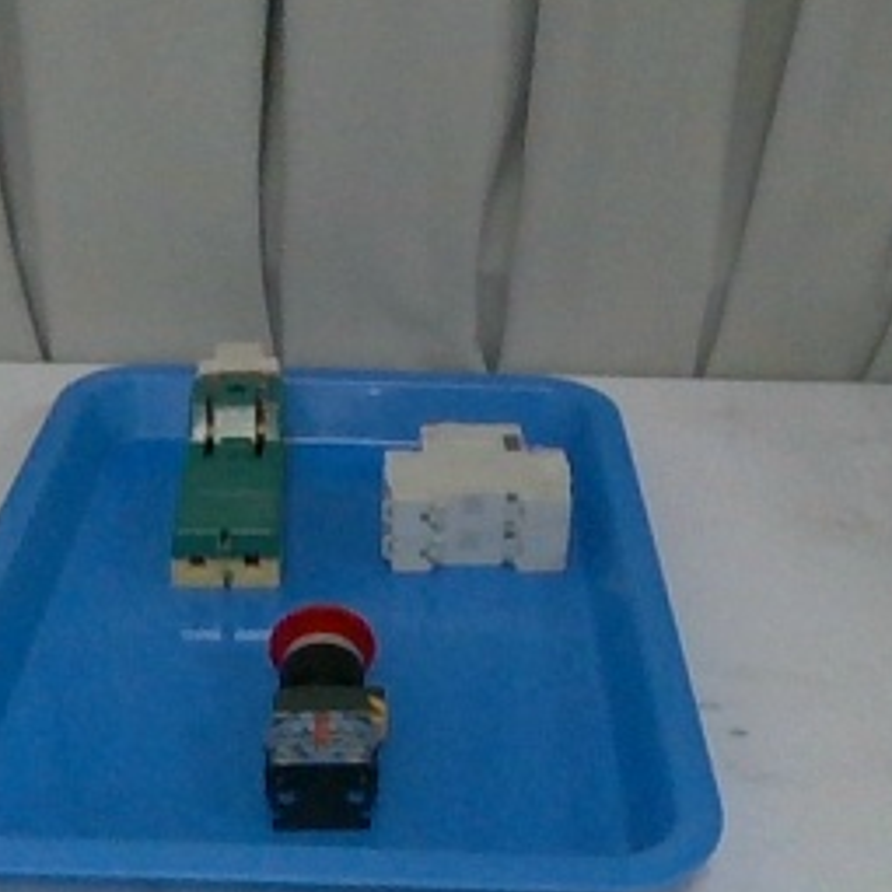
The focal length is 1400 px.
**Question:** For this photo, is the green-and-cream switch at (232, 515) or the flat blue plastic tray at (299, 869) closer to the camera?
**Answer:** The flat blue plastic tray is the nearer one.

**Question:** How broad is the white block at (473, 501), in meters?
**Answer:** It's about 0.08 m across.

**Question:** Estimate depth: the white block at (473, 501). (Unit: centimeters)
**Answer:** The depth is 58 cm.

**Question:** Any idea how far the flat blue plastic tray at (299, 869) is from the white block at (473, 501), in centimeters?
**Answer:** Somewhere around 21 cm.

